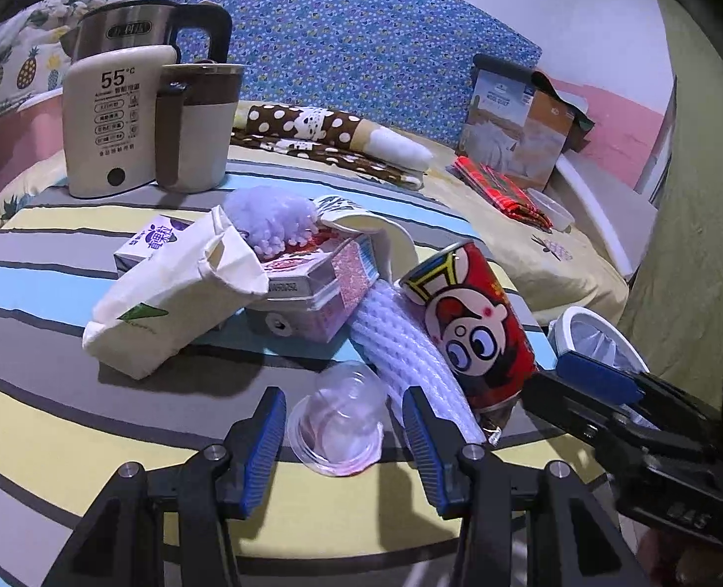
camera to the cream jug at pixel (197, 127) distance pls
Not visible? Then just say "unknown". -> About 213 mm
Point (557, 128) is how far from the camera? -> About 952 mm
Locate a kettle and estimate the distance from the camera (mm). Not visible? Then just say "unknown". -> (117, 122), 185 mm
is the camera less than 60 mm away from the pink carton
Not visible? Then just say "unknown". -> No
